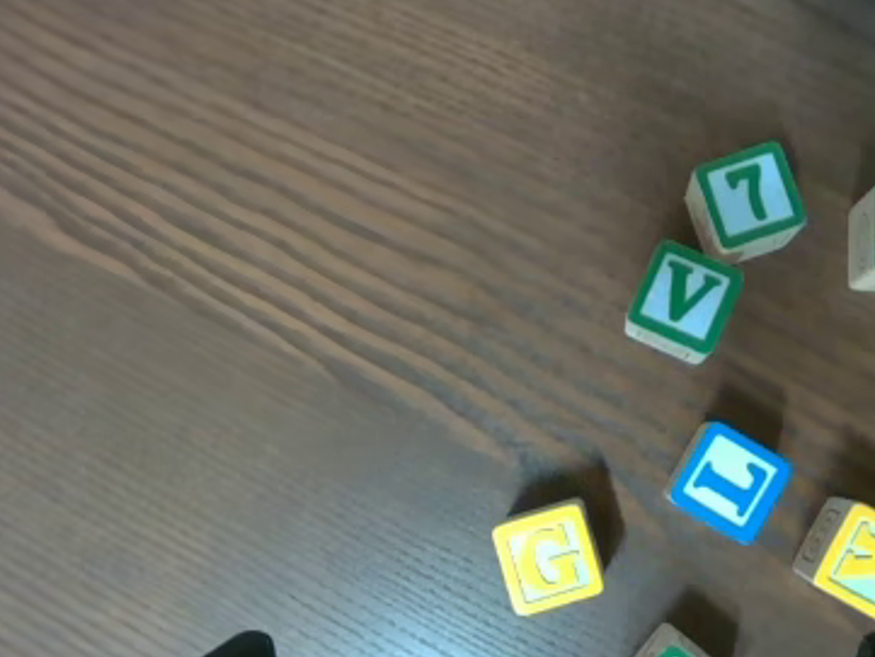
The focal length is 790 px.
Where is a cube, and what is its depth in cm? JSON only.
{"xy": [740, 195], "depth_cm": 25.8}
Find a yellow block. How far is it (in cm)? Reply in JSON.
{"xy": [546, 553], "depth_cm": 25.5}
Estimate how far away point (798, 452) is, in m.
0.28
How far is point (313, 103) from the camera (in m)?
0.30
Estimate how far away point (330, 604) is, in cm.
28.9
